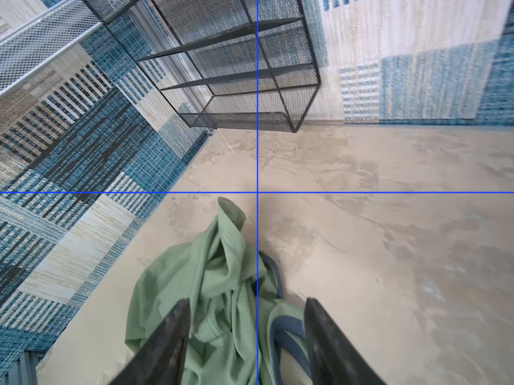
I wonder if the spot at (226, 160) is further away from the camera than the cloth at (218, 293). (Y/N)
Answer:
Y
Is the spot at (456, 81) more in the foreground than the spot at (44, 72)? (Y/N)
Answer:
Y
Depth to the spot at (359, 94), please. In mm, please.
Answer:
422 mm
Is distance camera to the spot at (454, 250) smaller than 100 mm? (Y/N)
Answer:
N
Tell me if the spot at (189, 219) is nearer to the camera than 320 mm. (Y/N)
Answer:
N
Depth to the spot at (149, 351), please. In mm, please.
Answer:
64 mm
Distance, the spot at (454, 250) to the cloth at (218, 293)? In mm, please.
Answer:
288 mm
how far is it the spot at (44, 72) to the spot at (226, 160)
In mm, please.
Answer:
406 mm
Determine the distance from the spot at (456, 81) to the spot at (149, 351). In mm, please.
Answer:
466 mm
